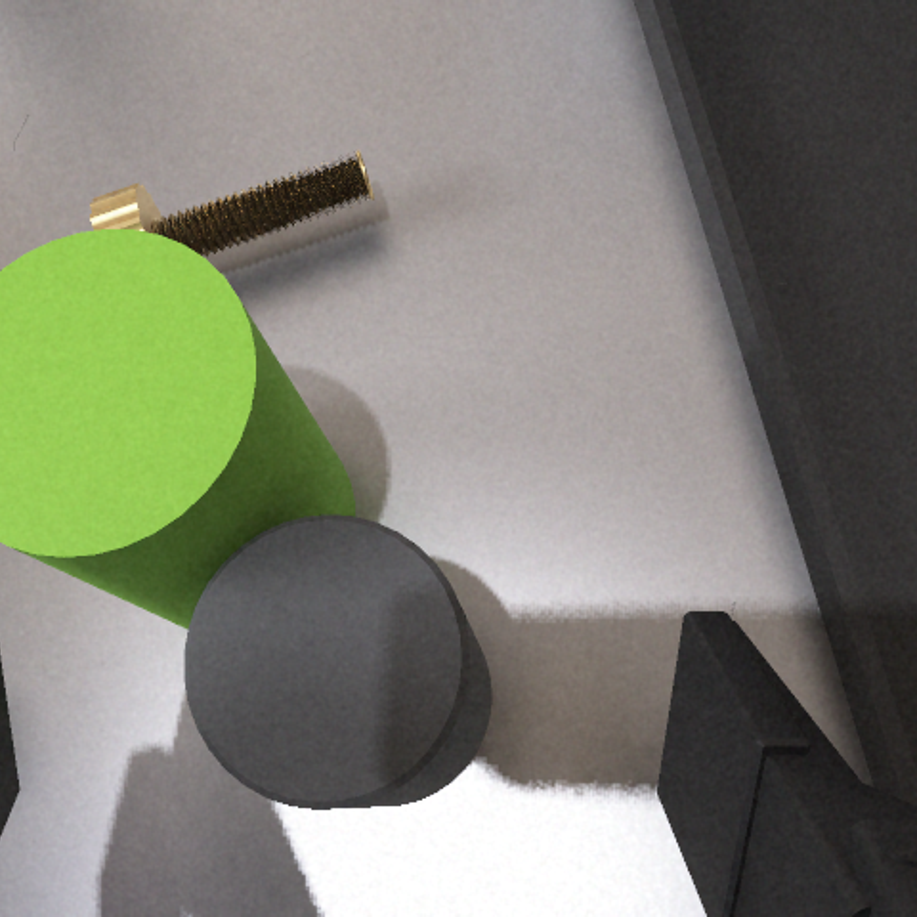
wrist-cam gripper alignment to the cylinder at <123, 419>	Left: 26 mm and up: 29 mm.
axial distance tip to the bolt	95 mm.
jaw alignment to the bolt	Left: 18 mm and up: 40 mm.
the cylinder at <337, 667> separation from fingertips	8 mm.
